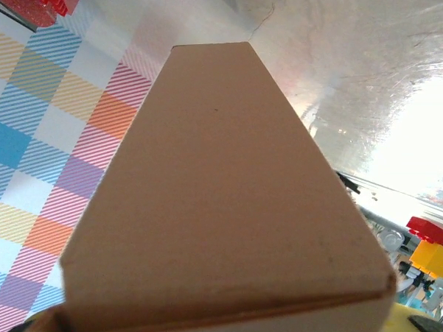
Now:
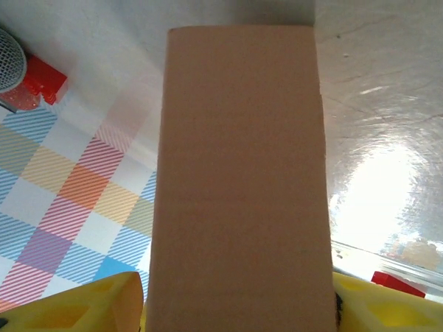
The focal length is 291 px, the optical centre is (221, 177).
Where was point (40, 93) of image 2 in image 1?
[49, 3]
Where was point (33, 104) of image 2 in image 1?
[47, 18]
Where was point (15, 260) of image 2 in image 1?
[54, 185]
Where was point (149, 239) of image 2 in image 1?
hidden
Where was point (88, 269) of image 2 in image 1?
hidden
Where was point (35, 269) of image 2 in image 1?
[72, 193]
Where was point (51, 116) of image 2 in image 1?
[75, 38]
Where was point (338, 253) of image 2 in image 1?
[373, 195]
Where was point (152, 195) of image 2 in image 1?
hidden
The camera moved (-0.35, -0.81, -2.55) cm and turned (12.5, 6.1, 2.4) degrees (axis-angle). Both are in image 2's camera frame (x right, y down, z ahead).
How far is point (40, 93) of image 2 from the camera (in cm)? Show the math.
In image 1: (49, 3)
Lens distortion: small
Without the rotation = (49, 3) rotated by (-12.5, -6.1, -2.4) degrees = (18, 79)
Shift in x = 18 - 40 = -22 px
Pixels from centre = 18 - 221 = -203 px
Depth = (focal length * move right - pixels from centre * move ahead) / shift = (291 * (-0.35) - (-203) * (-2.55)) / (-22) = (-101.85 - 517.65) / (-22) = -619.5 / (-22) = 28.2 cm
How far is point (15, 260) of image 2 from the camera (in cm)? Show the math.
In image 1: (54, 185)
Lens distortion: small
Without the rotation = (54, 185) rotated by (-12.5, -6.1, -2.4) degrees = (5, 262)
Shift in x = 5 - 15 = -10 px
Pixels from centre = 5 - 221 = -216 px
Depth = (focal length * move right - pixels from centre * move ahead) / shift = (291 * (-0.35) - (-216) * (-2.55)) / (-10) = (-101.85 - 550.8) / (-10) = -652.65 / (-10) = 65.3 cm
